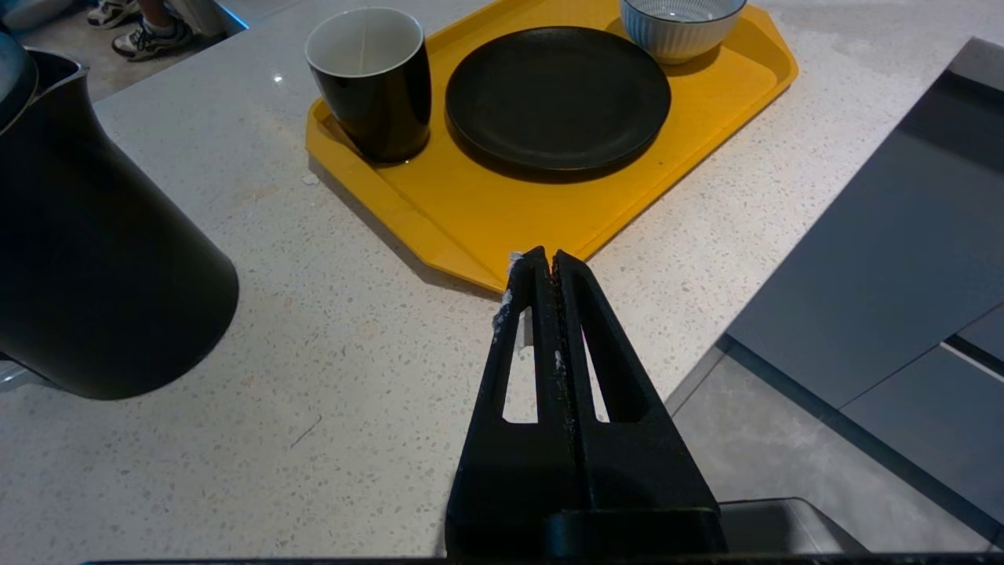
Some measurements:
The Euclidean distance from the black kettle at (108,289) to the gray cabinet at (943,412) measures 1148 millimetres.
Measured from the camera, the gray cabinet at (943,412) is 858 millimetres away.
